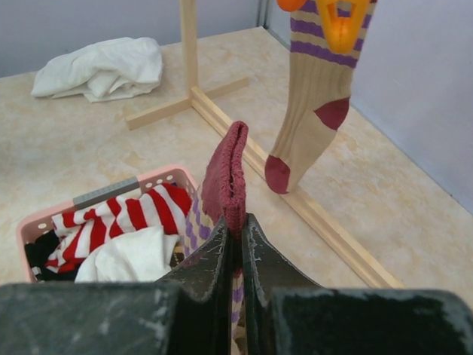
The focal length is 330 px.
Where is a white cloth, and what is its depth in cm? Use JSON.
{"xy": [109, 71], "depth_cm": 61.2}
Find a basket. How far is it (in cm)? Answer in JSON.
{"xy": [36, 224], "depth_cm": 37.7}
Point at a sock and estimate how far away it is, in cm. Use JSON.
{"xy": [320, 79], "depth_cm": 28.8}
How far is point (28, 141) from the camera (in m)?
0.554
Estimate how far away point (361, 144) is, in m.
0.634
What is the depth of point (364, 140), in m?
0.641
